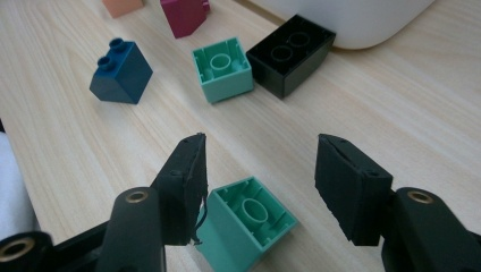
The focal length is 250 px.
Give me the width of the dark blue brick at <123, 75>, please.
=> 3.4 centimetres
